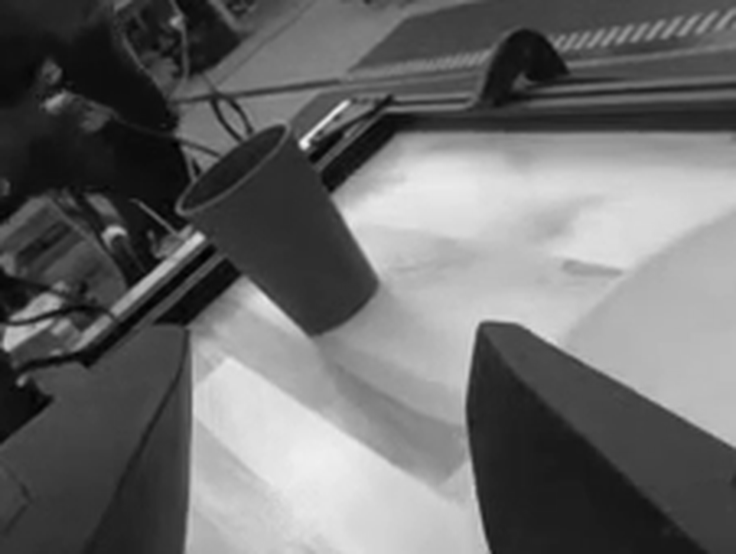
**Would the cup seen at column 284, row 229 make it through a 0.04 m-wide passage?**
nope

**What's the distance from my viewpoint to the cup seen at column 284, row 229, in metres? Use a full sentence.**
The cup seen at column 284, row 229 is at a depth of 0.598 m.

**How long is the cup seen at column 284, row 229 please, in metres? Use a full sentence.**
Based on the photo, the length of the cup seen at column 284, row 229 is estimated at 0.125 m.

